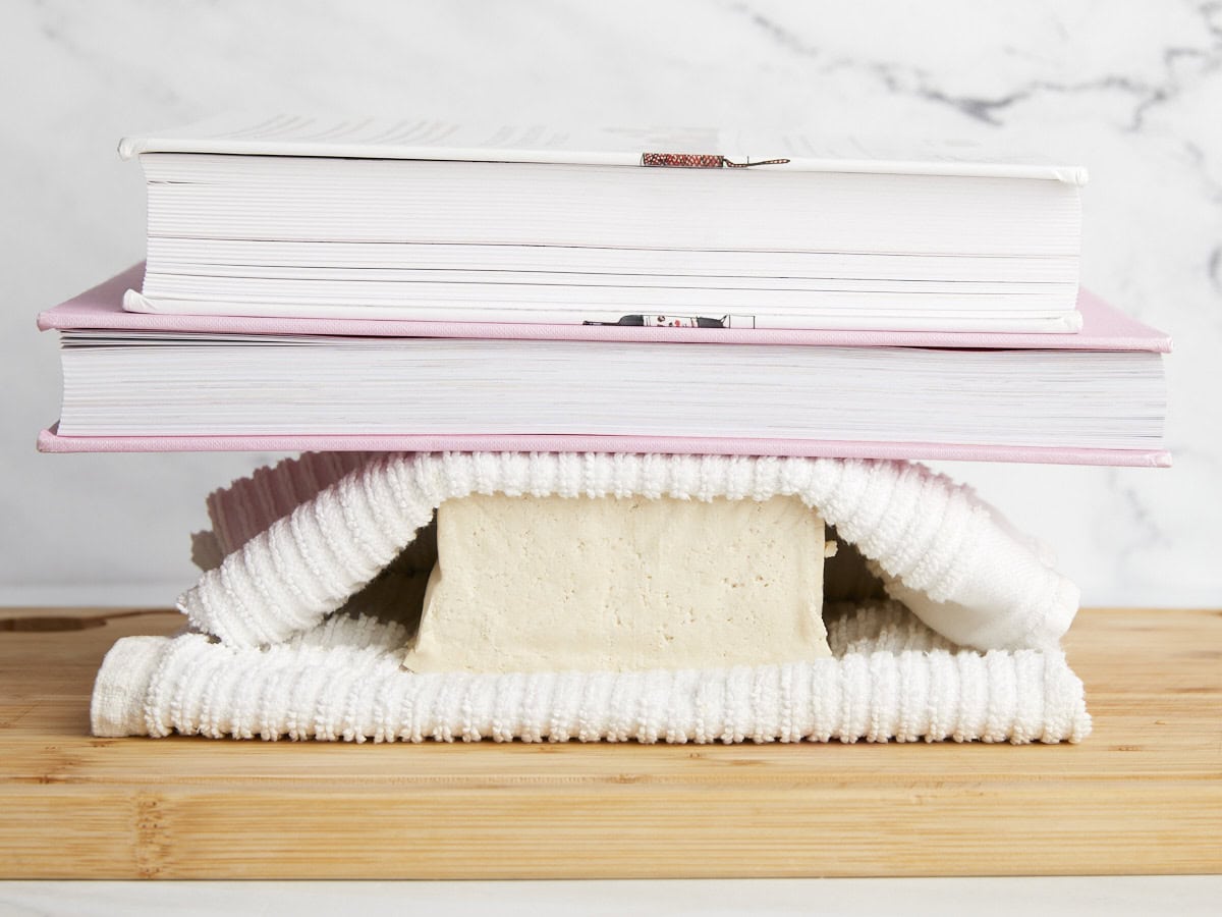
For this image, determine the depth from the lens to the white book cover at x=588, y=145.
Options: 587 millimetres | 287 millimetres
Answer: 587 millimetres
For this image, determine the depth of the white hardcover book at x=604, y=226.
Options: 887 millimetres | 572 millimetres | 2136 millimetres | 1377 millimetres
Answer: 572 millimetres
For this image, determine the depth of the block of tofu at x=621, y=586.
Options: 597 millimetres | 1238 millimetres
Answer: 597 millimetres
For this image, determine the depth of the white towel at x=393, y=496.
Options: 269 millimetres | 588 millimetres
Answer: 588 millimetres
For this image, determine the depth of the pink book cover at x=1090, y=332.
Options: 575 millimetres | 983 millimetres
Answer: 575 millimetres
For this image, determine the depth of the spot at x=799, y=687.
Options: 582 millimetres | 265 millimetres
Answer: 582 millimetres
